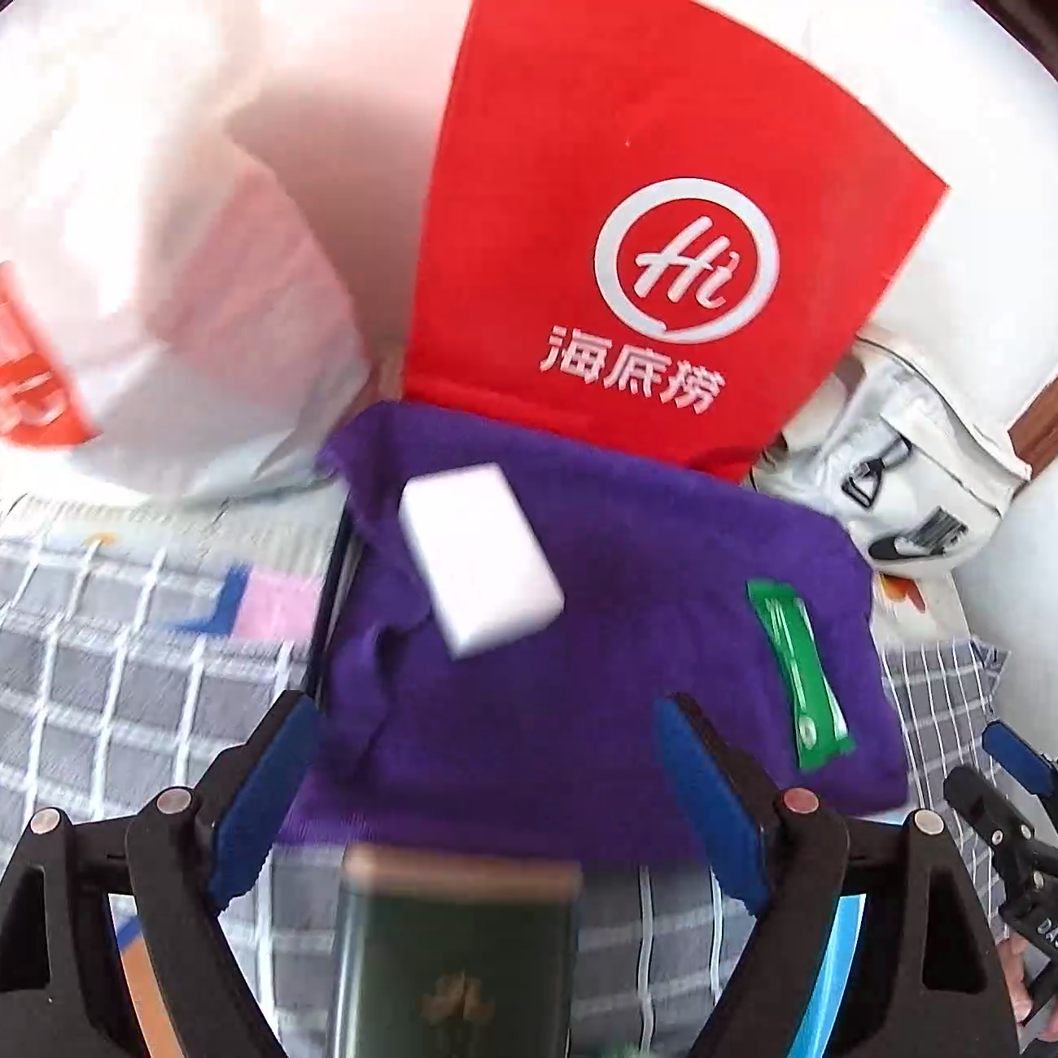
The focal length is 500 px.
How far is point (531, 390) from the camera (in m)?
0.248
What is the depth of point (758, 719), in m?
0.245
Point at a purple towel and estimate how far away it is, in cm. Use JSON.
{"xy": [519, 747], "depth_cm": 21.2}
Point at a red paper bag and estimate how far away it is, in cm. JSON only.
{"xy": [668, 222], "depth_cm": 15.9}
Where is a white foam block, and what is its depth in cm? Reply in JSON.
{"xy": [478, 556], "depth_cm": 22.1}
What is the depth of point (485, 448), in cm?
25.9
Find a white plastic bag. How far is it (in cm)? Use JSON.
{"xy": [149, 317], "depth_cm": 11.2}
